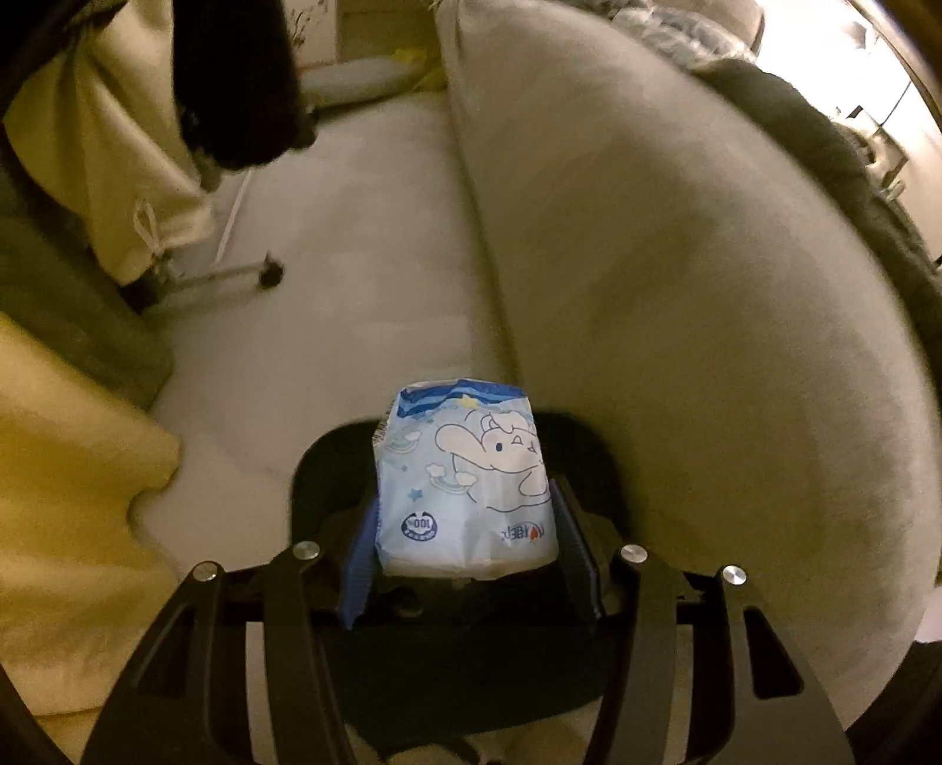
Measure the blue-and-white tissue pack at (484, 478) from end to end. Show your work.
Physical size ≈ 5.5 cm
Edges: (378, 482), (546, 477)
Apparent size = √((546 − 378)² + (482 − 477)²) = 168 px
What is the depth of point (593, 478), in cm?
23.4
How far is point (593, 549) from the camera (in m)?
0.081
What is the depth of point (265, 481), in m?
0.451
